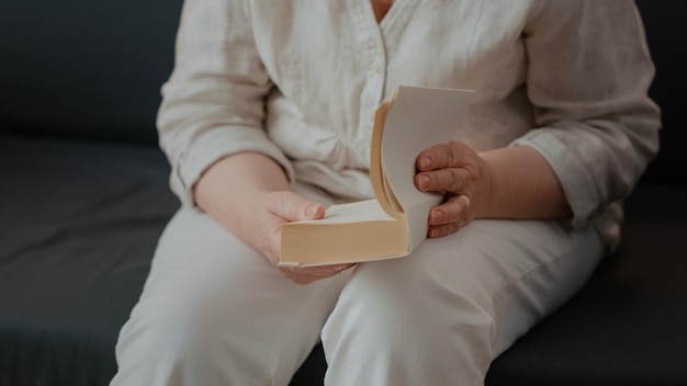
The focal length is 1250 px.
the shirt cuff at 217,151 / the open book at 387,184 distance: 35 centimetres
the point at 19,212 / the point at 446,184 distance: 69 centimetres
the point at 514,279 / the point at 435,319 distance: 15 centimetres
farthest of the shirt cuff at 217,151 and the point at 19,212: The point at 19,212
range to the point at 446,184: 118 centimetres
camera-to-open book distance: 110 centimetres
